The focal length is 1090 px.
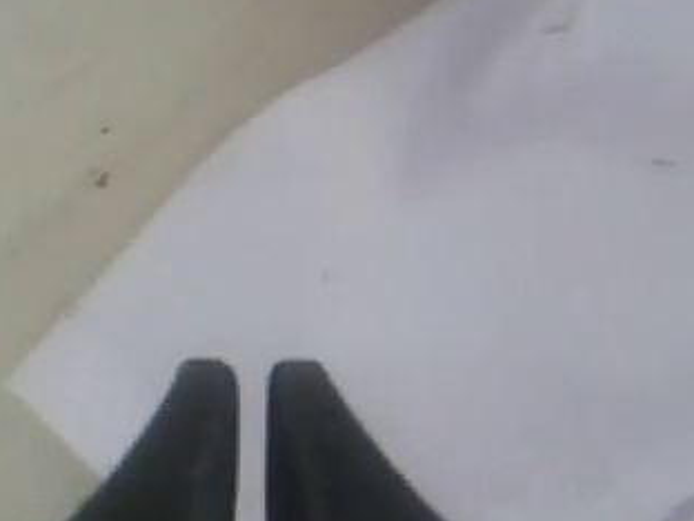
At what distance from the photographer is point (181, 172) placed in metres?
0.238

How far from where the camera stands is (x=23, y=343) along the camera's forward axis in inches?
8.82

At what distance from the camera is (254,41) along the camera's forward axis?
0.247 m

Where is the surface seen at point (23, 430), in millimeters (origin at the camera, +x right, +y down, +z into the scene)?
(-66, 35, 222)

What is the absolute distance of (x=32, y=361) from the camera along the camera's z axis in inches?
8.82

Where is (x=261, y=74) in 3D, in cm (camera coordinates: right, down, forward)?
(-1.9, -4.2, 24.7)

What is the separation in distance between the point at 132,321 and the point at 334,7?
0.286ft

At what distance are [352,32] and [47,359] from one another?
0.335 ft

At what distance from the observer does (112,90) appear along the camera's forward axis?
236mm

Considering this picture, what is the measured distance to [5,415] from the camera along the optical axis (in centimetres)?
22.1

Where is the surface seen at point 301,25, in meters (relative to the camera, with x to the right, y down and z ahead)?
(-0.011, -0.054, 0.251)

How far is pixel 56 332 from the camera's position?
22.6 cm

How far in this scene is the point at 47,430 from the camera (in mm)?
223

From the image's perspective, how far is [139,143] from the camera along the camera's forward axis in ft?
0.775
